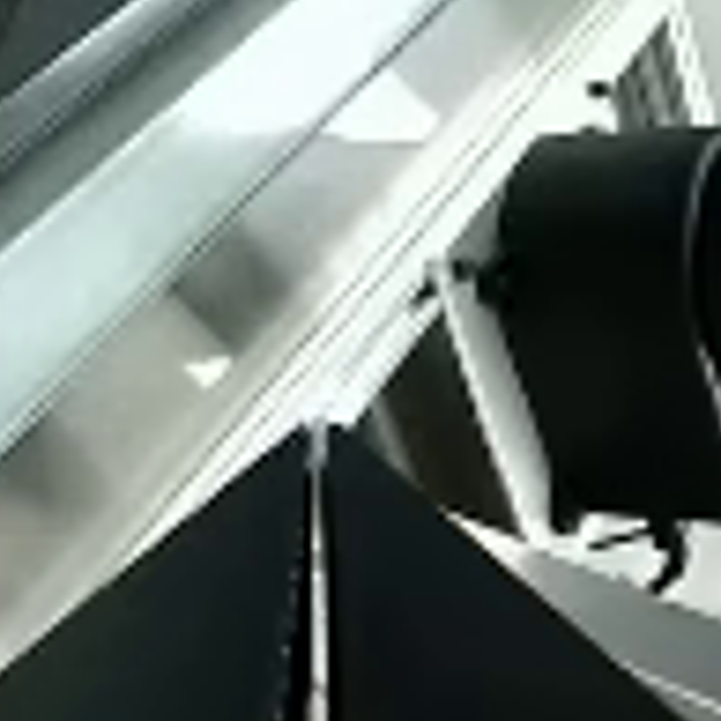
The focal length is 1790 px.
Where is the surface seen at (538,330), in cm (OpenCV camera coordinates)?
(6.2, -1.0, 62.3)

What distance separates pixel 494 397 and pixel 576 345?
0.110 feet

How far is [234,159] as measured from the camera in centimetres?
52.4

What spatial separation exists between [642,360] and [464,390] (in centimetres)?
6.1

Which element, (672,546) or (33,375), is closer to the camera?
(33,375)

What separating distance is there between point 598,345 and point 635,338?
15 millimetres

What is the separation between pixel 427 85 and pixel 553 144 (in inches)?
2.09

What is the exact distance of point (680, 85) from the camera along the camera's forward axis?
2.532 feet

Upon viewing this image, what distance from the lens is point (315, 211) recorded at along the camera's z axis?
1.869 feet

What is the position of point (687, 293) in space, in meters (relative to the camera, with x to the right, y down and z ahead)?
(0.106, -0.022, 0.583)

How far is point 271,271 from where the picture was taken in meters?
0.55

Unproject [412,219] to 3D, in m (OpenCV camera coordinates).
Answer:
(0.018, -0.048, 0.600)

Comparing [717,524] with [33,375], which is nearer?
[33,375]

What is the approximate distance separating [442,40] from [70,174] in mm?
201

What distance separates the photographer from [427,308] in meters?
0.59

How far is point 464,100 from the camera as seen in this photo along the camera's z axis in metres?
0.65

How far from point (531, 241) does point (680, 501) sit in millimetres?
107

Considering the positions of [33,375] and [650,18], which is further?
[650,18]

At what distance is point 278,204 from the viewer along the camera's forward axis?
550mm

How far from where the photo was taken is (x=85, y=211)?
47.3cm

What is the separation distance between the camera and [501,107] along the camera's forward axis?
65.4 cm
